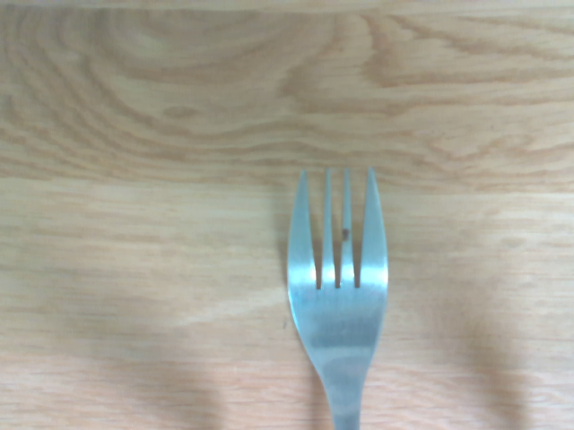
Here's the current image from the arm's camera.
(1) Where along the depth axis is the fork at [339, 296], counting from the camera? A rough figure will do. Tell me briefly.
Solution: Close to 17 centimetres.
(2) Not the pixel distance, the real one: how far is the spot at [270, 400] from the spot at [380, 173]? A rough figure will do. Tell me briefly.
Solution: 8 centimetres
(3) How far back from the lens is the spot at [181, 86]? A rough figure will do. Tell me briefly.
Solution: Depth: 17 centimetres.
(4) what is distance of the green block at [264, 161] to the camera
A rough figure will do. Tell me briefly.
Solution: I can't tell, because I don't see any green block.
